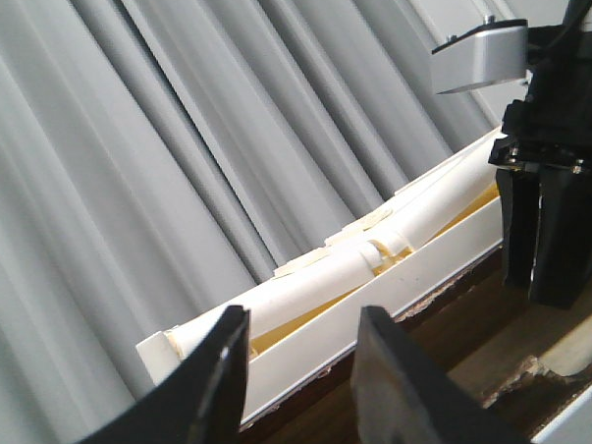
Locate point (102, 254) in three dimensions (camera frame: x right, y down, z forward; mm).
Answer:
(-309, 52, 786)

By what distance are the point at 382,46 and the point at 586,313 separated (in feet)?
2.891

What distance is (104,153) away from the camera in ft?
2.869

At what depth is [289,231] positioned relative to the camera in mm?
904

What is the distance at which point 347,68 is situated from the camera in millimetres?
1027

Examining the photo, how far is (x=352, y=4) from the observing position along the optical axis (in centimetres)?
101.7

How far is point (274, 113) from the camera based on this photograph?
2.978 ft

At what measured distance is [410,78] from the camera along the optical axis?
1055mm

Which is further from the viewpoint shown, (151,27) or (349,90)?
(349,90)

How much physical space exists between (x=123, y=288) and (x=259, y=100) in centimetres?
41.0

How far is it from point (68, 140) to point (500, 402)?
832mm

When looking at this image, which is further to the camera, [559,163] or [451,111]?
[451,111]

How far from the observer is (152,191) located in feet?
2.776

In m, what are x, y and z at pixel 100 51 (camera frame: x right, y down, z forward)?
(-0.350, -0.306, 0.869)

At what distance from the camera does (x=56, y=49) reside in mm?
880

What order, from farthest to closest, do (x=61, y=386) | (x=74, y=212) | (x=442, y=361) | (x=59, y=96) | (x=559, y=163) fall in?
(x=59, y=96) > (x=74, y=212) > (x=61, y=386) > (x=442, y=361) > (x=559, y=163)

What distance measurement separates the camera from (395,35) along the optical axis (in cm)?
106.5

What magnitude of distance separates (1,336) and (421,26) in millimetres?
1004

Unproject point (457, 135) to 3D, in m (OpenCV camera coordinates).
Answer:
(0.356, -0.191, 1.055)

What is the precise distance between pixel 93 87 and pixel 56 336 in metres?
0.429

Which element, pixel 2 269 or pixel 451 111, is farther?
pixel 451 111

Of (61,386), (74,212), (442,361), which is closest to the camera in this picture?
(442,361)

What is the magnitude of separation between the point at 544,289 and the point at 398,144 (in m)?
0.801
